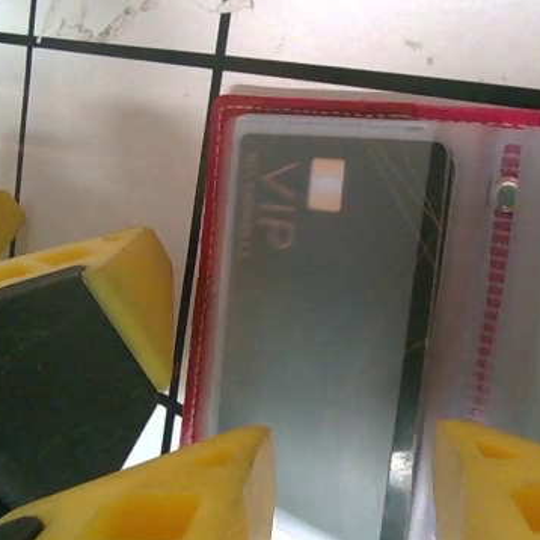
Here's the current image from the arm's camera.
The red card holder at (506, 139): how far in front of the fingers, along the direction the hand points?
Roughly 3.6 cm.
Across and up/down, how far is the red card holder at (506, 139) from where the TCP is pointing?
Right 2.8 cm, up 4.0 cm.
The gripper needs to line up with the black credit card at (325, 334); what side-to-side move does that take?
Left 0.5 cm.
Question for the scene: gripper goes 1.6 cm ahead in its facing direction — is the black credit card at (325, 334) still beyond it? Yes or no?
Yes.
